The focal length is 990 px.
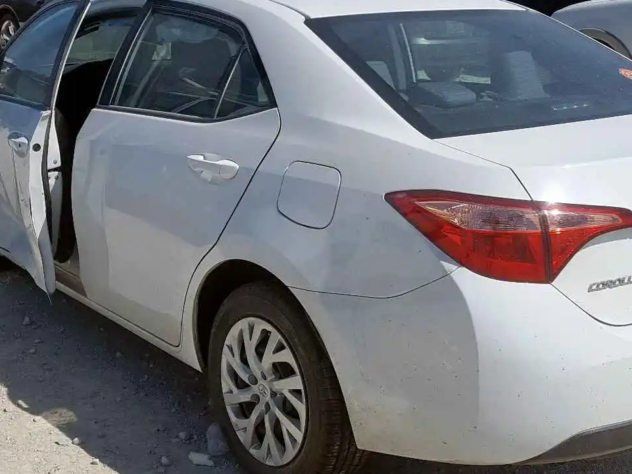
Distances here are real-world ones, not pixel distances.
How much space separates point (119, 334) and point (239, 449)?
1451 mm

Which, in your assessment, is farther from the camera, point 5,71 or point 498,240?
point 5,71

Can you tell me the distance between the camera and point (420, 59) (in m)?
3.34

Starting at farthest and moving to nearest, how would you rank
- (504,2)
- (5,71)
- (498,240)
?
1. (5,71)
2. (504,2)
3. (498,240)

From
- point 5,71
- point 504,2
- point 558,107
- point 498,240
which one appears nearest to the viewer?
point 498,240

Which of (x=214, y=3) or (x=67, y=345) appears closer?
(x=214, y=3)

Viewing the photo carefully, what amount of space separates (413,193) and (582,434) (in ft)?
2.59

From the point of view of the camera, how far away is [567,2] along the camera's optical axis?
12535 millimetres

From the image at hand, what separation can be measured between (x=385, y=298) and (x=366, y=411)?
14.5 inches

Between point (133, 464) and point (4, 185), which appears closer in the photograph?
point (133, 464)

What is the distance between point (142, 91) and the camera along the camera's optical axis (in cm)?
389

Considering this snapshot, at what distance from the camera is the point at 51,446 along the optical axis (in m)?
3.68

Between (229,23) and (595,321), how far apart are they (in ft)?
5.65

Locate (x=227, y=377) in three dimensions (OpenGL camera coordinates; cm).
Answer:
(-30, -48, -341)

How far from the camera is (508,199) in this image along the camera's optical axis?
259 centimetres

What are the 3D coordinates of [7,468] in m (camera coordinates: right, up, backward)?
(-1.08, -0.81, -3.53)

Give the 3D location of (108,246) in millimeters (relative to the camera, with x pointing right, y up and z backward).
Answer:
(-811, -38, -3889)

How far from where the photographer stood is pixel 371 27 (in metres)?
3.41

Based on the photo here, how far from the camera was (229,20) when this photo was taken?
11.7ft

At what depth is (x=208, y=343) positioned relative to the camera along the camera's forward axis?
359 centimetres

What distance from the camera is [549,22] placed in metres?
3.99

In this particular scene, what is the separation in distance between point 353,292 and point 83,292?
5.79ft

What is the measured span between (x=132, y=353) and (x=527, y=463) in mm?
2268
